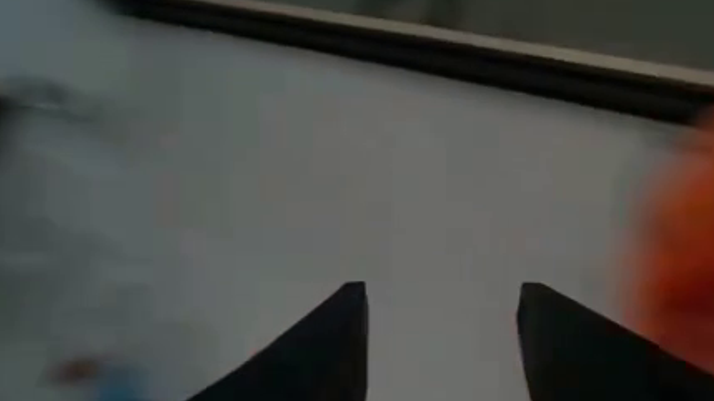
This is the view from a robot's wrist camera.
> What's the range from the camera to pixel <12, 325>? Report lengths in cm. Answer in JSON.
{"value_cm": 51}
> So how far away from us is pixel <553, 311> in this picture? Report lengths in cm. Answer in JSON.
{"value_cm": 9}
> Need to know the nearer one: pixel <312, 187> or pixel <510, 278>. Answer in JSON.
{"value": "pixel <510, 278>"}
